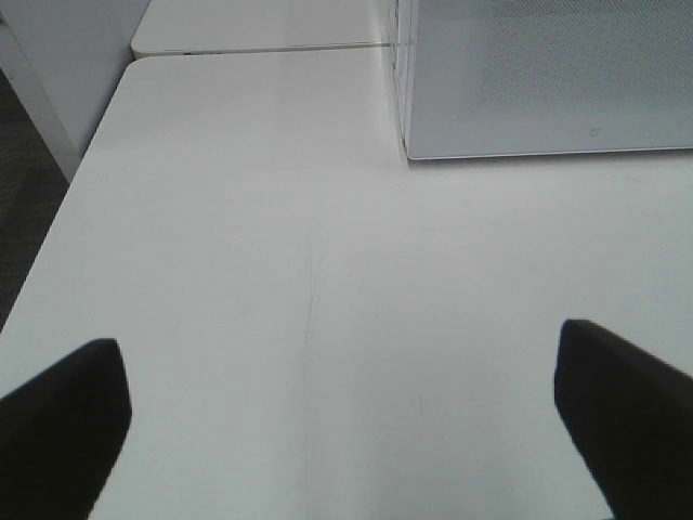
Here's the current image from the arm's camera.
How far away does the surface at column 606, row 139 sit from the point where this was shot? 20 inches from the camera.
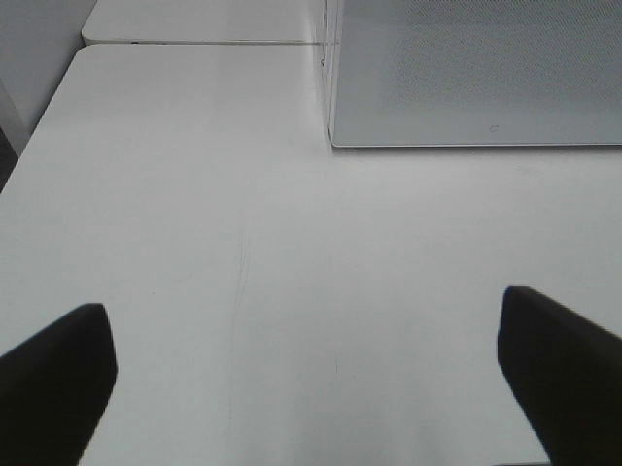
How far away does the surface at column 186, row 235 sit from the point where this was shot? 18 inches from the camera.
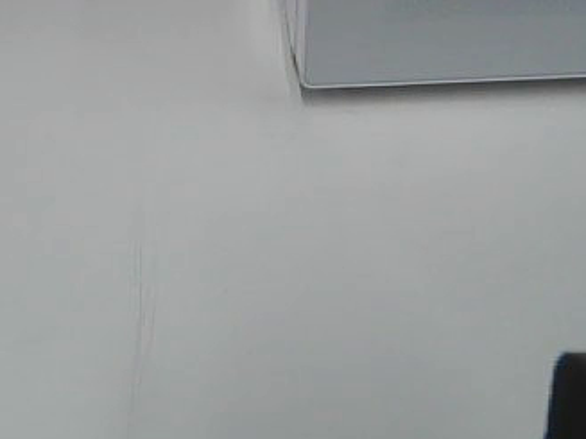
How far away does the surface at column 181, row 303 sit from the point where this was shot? 17 inches from the camera.
